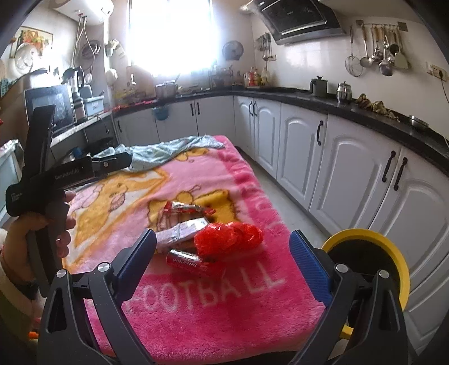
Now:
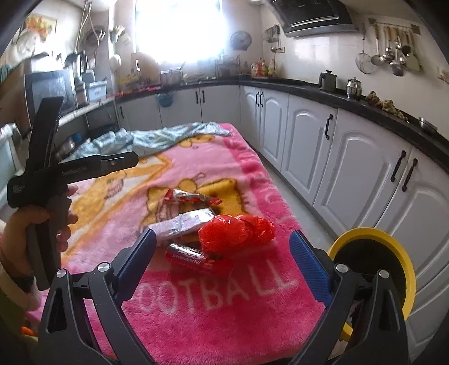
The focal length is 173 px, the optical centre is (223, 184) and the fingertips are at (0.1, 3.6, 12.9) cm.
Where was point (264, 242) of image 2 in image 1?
[253, 246]
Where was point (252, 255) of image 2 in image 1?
[243, 258]
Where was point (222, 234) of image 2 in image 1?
[213, 239]
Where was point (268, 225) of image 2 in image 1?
[256, 231]
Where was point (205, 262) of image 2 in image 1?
[200, 265]
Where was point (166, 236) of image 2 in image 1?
[167, 243]
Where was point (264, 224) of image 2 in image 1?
[253, 230]
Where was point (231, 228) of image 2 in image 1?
[221, 233]
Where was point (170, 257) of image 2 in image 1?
[170, 261]
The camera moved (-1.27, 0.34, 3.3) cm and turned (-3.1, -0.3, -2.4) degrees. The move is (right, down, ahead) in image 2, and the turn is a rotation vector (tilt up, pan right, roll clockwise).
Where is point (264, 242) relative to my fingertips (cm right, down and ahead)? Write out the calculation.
In image 1: (253, 246)
Lens distortion: small
Without the rotation = (253, 246) rotated by (3.1, 0.3, 2.4) degrees = (251, 237)
Shift in x = 251 - 264 = -13 px
Pixels from centre = 251 - 223 = 28 px
Depth = (focal length * move right - pixels from centre * move ahead) / shift = (173 * (-1.27) - 28 * 3.3) / (-13) = (-219.71 - 92.4) / (-13) = -312.11 / (-13) = 24.0 cm
Right of the camera ≈ 6.1 cm
Down from the camera ≈ 8.5 cm
Offset = (right, down, depth) - fingertips = (6.1, 8.5, 24.0) - (0.1, 3.6, 12.9) = (6.0, 4.9, 11.1) cm
Between the fingers? no
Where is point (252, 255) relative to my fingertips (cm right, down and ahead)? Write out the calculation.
In image 1: (243, 258)
Lens distortion: too large to triangulate
Depth by eye ≈ 23.3 cm
Right of the camera ≈ 4.3 cm
Down from the camera ≈ 10.3 cm
Offset = (right, down, depth) - fingertips = (4.3, 10.3, 23.3) - (0.1, 3.6, 12.9) = (4.2, 6.7, 10.4) cm
Between the fingers? no
